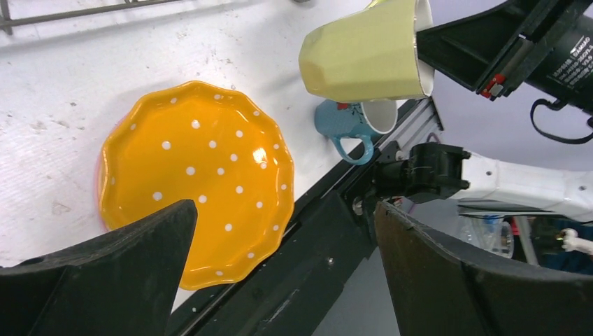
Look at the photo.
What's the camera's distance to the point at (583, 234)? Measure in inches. About 43.3 inches.
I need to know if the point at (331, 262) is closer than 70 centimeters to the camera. Yes.
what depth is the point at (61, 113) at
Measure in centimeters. About 26.9 centimeters.
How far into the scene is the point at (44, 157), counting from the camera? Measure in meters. About 0.259 meters.
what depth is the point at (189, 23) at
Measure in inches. About 14.0 inches.
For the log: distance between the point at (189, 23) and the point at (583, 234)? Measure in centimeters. About 145.9 centimeters.
